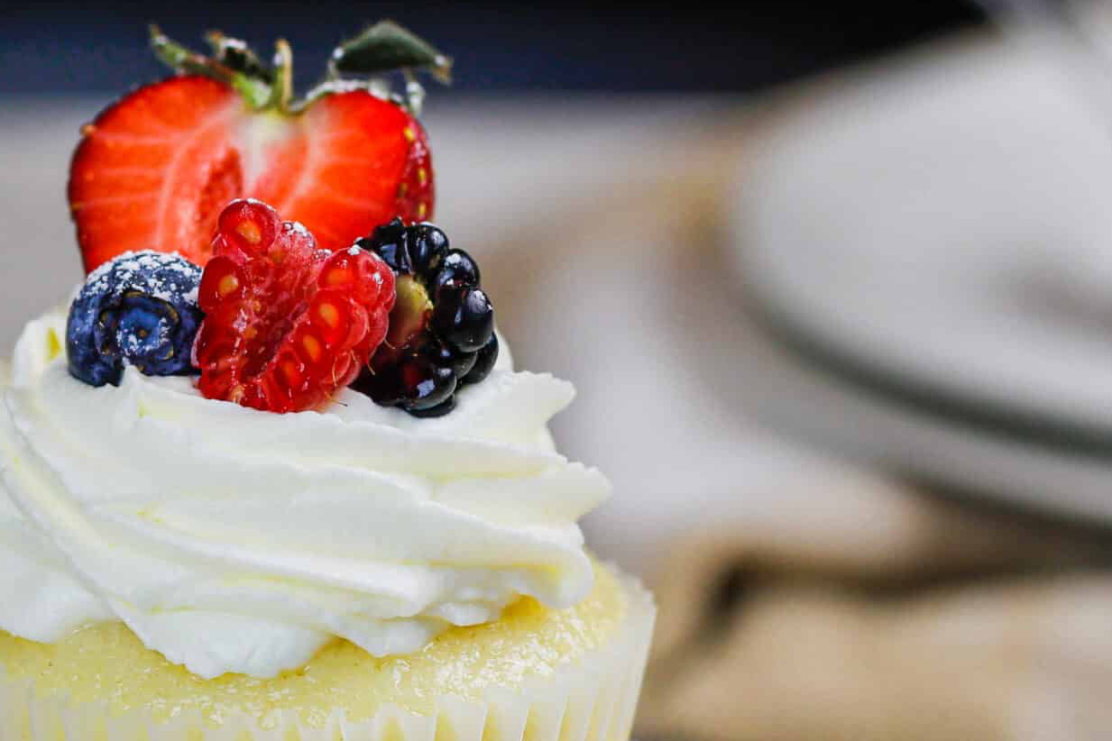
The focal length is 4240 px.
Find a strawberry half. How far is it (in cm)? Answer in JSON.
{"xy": [254, 149], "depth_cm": 40.9}
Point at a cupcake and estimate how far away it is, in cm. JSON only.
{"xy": [284, 580], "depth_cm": 39.5}
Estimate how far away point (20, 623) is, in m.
0.406
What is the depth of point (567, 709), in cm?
40.4
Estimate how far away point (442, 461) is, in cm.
39.9
